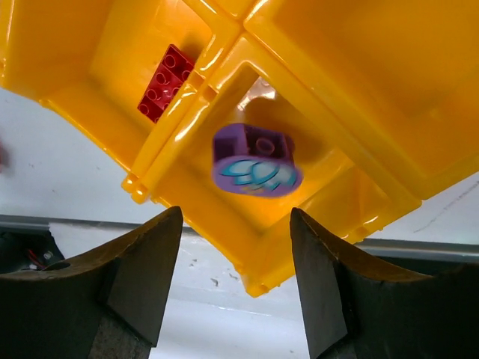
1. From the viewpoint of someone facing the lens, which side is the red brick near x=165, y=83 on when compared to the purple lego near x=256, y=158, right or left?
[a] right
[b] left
a
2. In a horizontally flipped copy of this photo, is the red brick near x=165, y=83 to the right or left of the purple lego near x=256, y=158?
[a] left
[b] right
b
